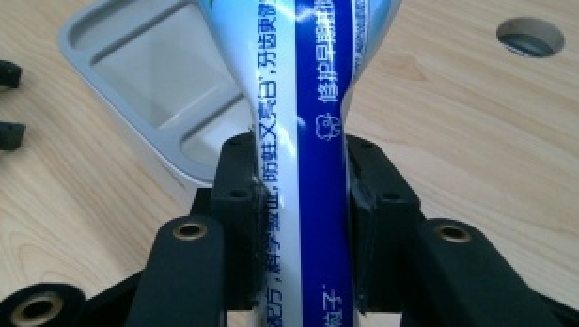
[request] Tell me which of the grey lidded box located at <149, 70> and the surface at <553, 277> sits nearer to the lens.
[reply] grey lidded box located at <149, 70>
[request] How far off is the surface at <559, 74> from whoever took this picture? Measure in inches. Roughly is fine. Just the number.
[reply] 12
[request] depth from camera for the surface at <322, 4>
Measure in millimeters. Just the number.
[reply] 83
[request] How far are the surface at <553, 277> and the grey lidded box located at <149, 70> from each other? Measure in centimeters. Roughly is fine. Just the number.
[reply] 25
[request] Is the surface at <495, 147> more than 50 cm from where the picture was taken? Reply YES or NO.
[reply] NO.
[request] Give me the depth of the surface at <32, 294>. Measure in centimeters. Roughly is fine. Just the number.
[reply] 6
